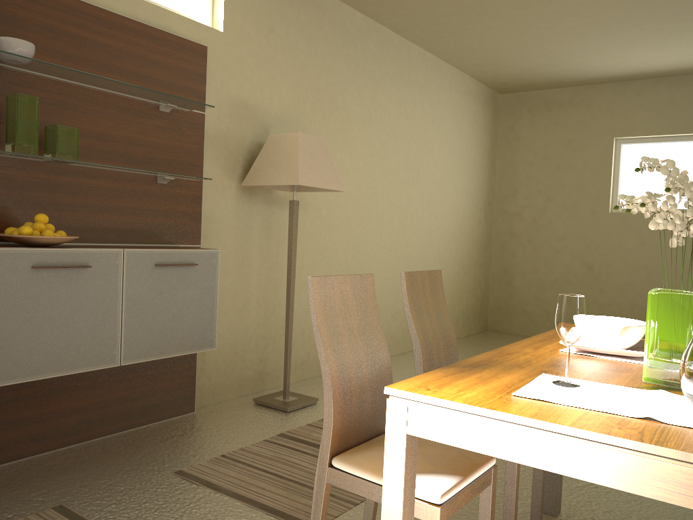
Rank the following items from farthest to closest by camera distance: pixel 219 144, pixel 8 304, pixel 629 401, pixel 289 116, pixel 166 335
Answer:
pixel 289 116, pixel 219 144, pixel 166 335, pixel 8 304, pixel 629 401

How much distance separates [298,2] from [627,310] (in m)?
4.86

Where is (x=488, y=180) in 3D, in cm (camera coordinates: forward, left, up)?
(740, -176, 98)

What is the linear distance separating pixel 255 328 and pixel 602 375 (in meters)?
2.86

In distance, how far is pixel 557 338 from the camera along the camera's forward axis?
2.30 meters

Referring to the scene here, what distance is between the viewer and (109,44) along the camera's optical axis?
3.13m

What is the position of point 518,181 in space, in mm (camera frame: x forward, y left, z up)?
(7419, -2121, 975)

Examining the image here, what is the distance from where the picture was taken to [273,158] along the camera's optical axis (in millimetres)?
3835

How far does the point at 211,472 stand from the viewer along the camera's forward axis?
111 inches

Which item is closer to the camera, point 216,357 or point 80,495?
point 80,495

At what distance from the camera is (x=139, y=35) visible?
3.26 m

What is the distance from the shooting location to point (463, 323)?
7045 millimetres

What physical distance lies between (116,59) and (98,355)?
154 centimetres

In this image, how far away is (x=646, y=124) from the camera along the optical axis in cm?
658

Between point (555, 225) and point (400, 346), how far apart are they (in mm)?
2655

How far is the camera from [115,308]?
286 cm

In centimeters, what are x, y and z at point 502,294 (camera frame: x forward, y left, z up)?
(755, -196, -43)

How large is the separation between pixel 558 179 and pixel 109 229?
5517 mm

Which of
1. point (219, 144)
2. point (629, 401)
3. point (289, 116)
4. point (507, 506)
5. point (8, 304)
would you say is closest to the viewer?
point (629, 401)

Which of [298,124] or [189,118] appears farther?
[298,124]

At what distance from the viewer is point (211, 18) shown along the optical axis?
384 cm

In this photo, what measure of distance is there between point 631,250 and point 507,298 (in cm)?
154
